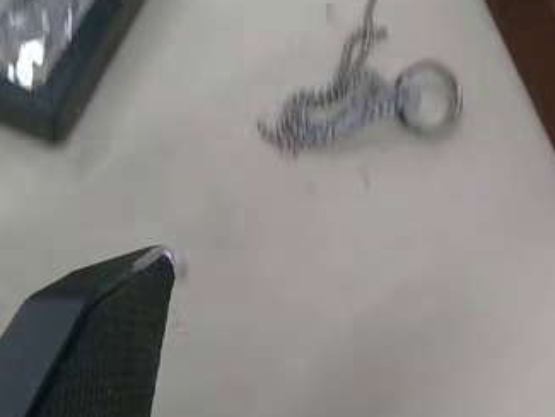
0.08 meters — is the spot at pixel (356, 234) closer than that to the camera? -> No.
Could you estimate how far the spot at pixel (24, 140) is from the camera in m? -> 0.172 meters.
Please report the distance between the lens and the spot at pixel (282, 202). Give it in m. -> 0.178 meters.
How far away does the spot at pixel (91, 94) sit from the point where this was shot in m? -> 0.177 meters.
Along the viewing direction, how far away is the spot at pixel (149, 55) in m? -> 0.185 meters.
